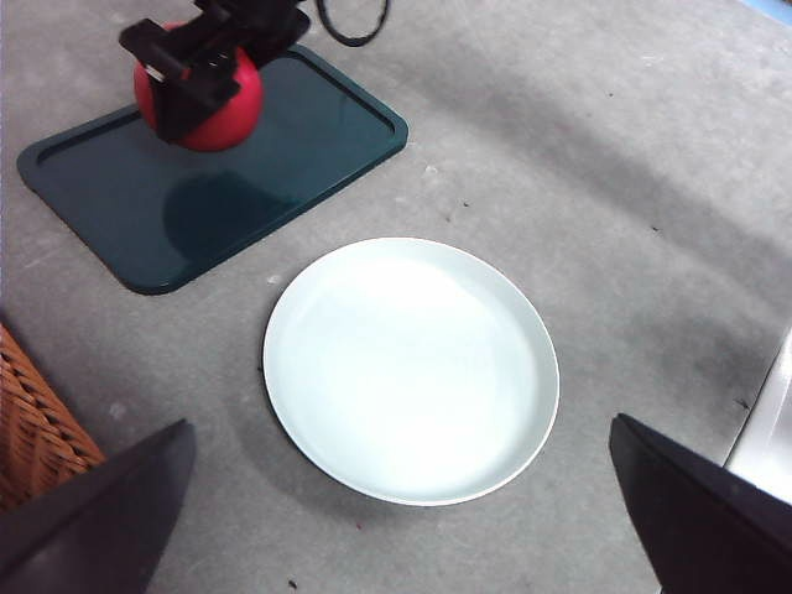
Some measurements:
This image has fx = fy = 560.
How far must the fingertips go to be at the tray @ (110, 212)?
I estimate 34.8 centimeters.

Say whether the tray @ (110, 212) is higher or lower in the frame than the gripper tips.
In the frame, the tray @ (110, 212) appears higher than the gripper tips.

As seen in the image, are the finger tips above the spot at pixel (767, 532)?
Yes.

